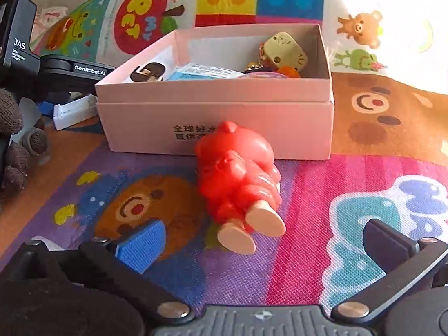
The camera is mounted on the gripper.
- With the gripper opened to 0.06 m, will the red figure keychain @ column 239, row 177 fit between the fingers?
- Yes
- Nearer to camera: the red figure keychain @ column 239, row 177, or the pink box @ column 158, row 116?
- The red figure keychain
